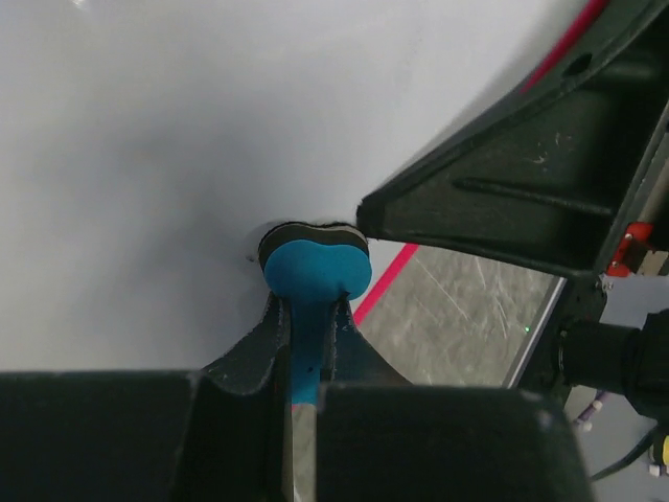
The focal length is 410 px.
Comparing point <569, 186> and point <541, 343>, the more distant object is point <541, 343>.
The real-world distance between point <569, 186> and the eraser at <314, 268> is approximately 8.5 cm.
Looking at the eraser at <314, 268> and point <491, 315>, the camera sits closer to the eraser at <314, 268>.
